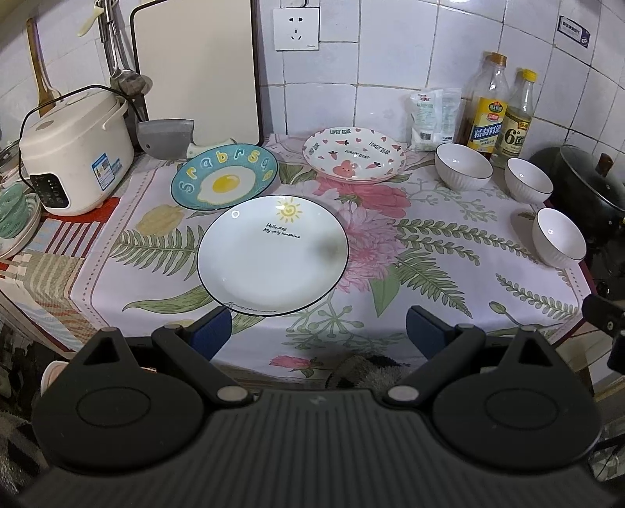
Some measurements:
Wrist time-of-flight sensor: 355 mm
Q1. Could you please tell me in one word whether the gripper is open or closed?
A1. Open

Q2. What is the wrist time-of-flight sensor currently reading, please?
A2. The wrist time-of-flight sensor reads 355 mm.

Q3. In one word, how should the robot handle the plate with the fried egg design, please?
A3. Gently

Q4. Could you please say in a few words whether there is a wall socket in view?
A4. Yes, there is.

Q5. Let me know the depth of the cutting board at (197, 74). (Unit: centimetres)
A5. 48.7

